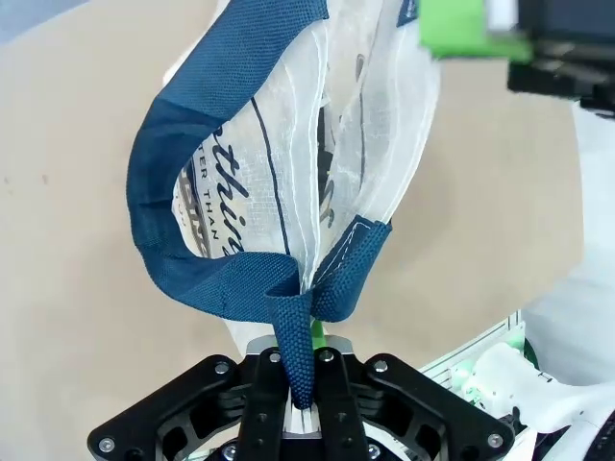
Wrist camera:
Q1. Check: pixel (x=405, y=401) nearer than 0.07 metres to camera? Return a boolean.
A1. False

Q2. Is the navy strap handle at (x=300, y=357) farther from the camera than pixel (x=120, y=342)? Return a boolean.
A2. False

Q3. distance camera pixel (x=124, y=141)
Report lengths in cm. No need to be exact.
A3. About 32 centimetres

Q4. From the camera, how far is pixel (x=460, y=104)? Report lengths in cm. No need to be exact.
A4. About 44 centimetres

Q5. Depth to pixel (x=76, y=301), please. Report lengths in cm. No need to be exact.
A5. About 33 centimetres

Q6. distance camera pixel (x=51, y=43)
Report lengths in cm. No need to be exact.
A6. About 26 centimetres

